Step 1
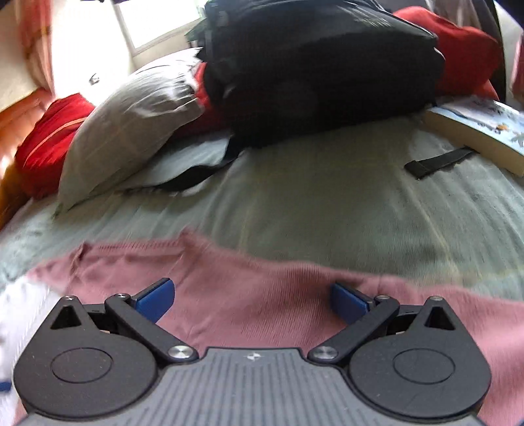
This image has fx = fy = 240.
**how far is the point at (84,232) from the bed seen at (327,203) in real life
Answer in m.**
~0.36m

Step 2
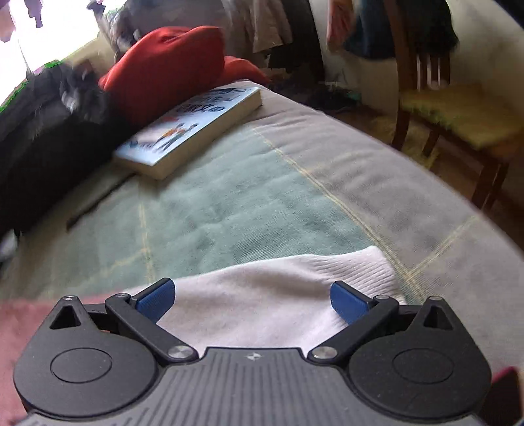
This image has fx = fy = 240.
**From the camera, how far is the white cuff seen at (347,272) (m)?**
~0.16m

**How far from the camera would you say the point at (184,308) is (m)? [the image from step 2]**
~0.18m

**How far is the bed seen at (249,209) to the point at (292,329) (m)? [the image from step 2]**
~0.13m

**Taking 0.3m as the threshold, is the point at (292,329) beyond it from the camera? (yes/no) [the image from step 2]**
no

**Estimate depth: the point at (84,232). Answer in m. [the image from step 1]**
~0.33m

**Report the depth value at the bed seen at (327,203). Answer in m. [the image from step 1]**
~0.21m

